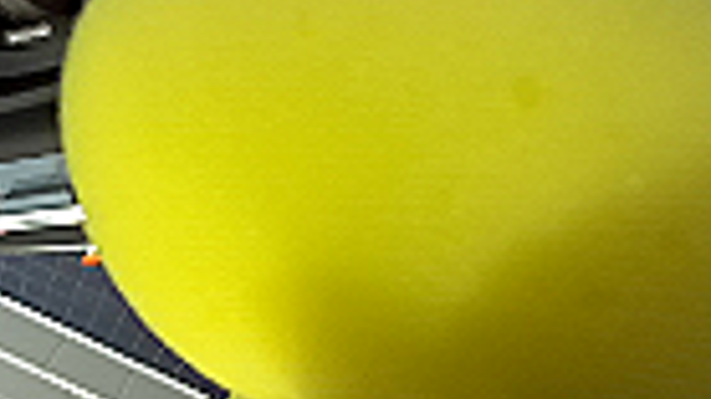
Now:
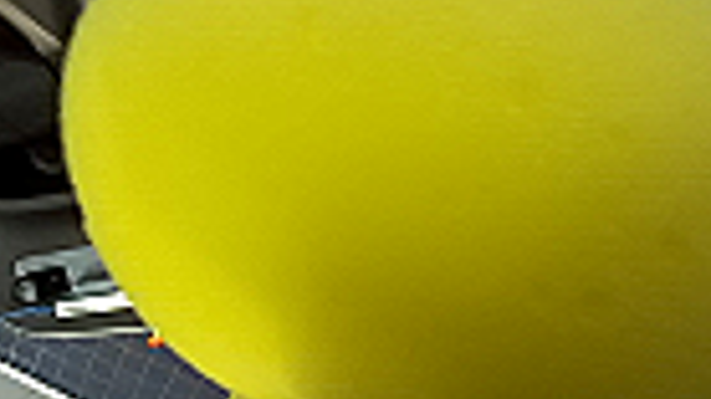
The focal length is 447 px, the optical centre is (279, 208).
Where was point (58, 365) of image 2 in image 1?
[21, 281]
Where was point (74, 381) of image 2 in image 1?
[37, 296]
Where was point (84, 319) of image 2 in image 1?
[18, 236]
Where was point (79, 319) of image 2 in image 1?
[12, 236]
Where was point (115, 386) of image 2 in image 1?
[78, 302]
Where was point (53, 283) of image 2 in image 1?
out of view
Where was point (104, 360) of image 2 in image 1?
[67, 278]
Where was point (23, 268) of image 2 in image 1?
out of view
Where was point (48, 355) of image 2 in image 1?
[10, 271]
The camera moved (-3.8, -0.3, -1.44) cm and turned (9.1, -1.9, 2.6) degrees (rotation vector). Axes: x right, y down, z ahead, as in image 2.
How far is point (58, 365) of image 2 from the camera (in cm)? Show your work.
In image 1: (21, 281)
Lens distortion: small
Corrected for the turn = (21, 281) rotated by (-9.1, 1.9, -2.6) degrees = (35, 366)
Shift in x = 35 - 58 = -23 px
Pixels from centre = 35 - 279 = -244 px
Depth = (focal length · move right - pixels from centre · move ahead) / shift = (447 · (-3.8) - (-244) · (-1.44)) / (-23) = (-1698.6 - 351.36) / (-23) = -2049.96 / (-23) = 89.1 cm
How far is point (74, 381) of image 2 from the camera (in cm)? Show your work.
In image 1: (37, 296)
Lens distortion: small
Corrected for the turn = (37, 296) rotated by (-9.1, 1.9, -2.6) degrees = (51, 382)
Shift in x = 51 - 74 = -23 px
Pixels from centre = 51 - 279 = -228 px
Depth = (focal length · move right - pixels from centre · move ahead) / shift = (447 · (-3.8) - (-228) · (-1.44)) / (-23) = (-1698.6 - 328.32) / (-23) = -2026.92 / (-23) = 88.1 cm
